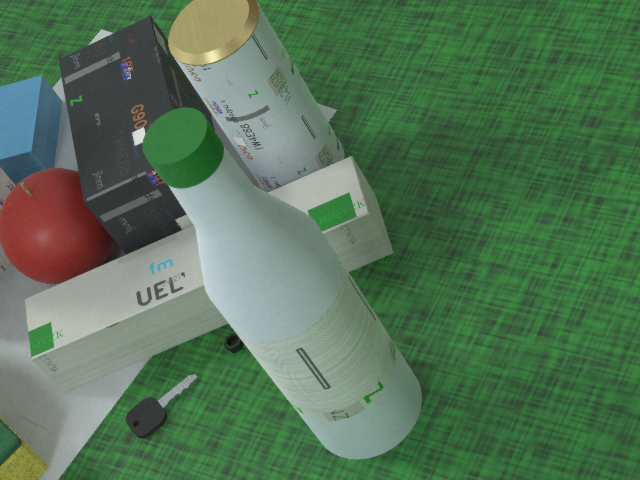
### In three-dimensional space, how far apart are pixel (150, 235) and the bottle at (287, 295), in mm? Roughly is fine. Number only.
223

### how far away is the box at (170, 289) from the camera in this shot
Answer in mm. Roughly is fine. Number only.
914

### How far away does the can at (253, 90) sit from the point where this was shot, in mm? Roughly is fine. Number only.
890

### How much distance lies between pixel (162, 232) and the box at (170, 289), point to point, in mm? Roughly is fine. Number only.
49

